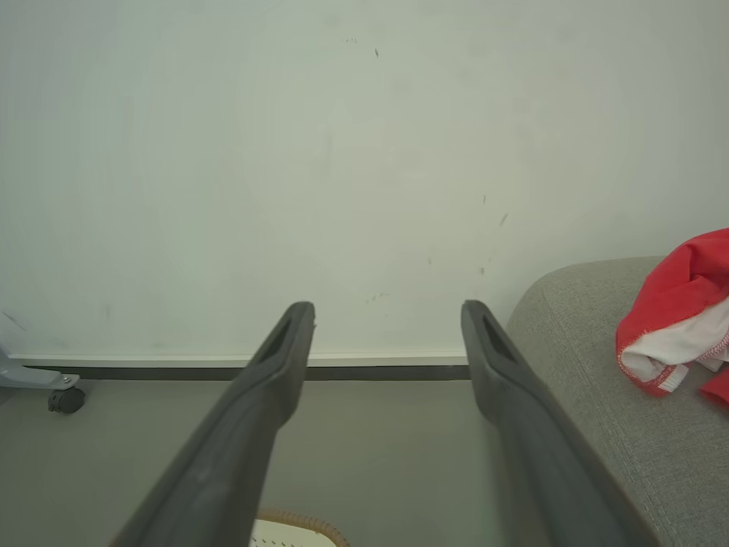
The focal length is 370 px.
Input: Any idea how far the point at (x=152, y=270) is from the point at (x=377, y=222)? Report lengths in mm. Answer in JSON.
Output: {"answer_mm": 448}
Input: Camera-to-point at (x=681, y=251) range? Report lengths in mm. Answer in JSON.
Output: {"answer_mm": 228}
Input: What depth does the camera see the point at (x=152, y=270) at? Report lengths in mm. Answer in JSON.
Output: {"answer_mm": 729}
Input: Please tell me the depth of the point at (x=613, y=115) as seen from the camera. Report lengths in mm. Answer in JSON.
Output: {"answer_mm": 479}
